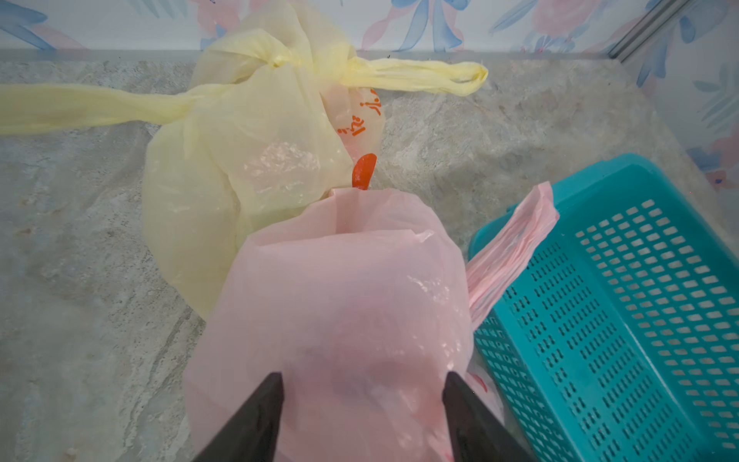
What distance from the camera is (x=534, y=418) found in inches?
8.07

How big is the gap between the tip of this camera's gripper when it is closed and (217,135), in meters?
0.144

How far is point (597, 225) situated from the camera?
0.309m

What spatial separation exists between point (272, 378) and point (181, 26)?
424mm

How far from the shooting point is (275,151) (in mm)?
153

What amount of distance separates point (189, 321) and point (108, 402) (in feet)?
0.233

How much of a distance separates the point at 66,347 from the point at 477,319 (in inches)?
12.11

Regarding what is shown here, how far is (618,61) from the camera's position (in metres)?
0.516

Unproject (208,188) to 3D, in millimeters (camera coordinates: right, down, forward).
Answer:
(-94, -26, 156)

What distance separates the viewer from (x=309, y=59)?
0.189 meters

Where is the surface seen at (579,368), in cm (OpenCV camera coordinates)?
(23.1, 13.4, 27.7)

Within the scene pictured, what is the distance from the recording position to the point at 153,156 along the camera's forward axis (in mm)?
147

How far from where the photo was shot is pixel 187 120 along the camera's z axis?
146 millimetres

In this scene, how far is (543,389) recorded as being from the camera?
6.98 inches

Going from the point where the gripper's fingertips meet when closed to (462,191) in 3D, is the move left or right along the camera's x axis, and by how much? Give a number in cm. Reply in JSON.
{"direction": "right", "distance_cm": 12.6}

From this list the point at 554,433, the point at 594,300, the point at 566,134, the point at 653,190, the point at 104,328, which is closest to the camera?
the point at 554,433

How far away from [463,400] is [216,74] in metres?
0.209

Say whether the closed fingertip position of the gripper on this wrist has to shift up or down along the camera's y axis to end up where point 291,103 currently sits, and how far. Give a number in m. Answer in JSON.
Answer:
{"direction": "up", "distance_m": 0.125}

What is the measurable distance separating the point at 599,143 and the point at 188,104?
1.799ft

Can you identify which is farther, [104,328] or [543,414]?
[104,328]

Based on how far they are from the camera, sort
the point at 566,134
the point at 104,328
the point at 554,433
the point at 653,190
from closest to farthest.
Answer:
1. the point at 554,433
2. the point at 104,328
3. the point at 653,190
4. the point at 566,134

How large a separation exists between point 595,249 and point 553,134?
0.183 metres

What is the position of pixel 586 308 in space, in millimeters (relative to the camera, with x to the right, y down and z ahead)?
(262, 82, 305)

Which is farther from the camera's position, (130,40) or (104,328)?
(130,40)

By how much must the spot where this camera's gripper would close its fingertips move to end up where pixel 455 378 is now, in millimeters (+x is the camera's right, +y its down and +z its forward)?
(31, -5, -7)

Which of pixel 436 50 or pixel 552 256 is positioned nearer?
pixel 552 256

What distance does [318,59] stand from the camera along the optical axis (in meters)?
0.194
